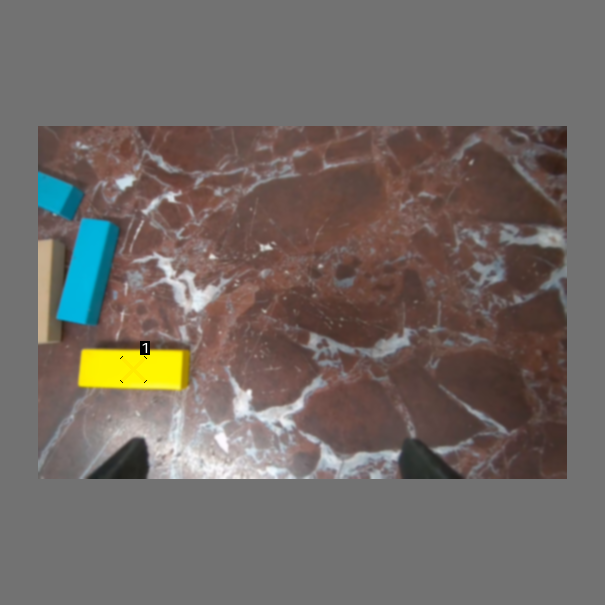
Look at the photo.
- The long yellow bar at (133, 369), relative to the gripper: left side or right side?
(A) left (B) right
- A
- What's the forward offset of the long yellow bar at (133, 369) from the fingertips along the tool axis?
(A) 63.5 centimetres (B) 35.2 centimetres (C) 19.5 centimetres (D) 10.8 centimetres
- D
